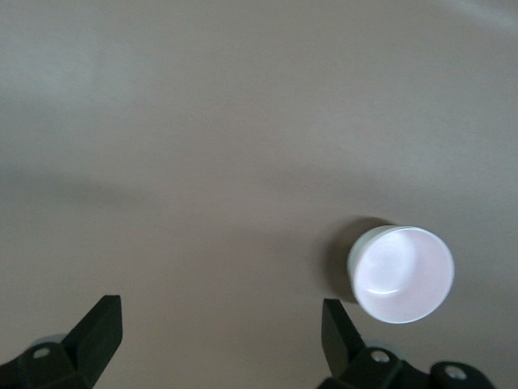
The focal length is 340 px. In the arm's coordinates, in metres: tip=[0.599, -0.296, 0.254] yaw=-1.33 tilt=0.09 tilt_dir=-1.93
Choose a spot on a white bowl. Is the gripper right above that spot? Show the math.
White bowl: at (400, 264)
Where the gripper would land: (220, 211)
Gap right in the image ≈ 0.224 m
Gap up in the image ≈ -0.073 m
Image right, in the arm's axes = (cos(yaw), sin(yaw)) = (cos(-1.33), sin(-1.33)) = (0.238, -0.971)
Image up, in the arm's axes = (-sin(yaw), cos(yaw)) = (0.971, 0.238)
Move = gap right × image right + gap up × image up = 0.224 × (0.238, -0.971) + (-0.073) × (0.971, 0.238) = (-0.018, -0.235) m
Goal = tip + move = (0.599, -0.296) + (-0.018, -0.235) = (0.581, -0.531) m
Distance to move = √((-0.018)² + (-0.235)²) = 0.236 m
Lined up (within 0.02 m)? 0.236 ≥ 0.02, so no
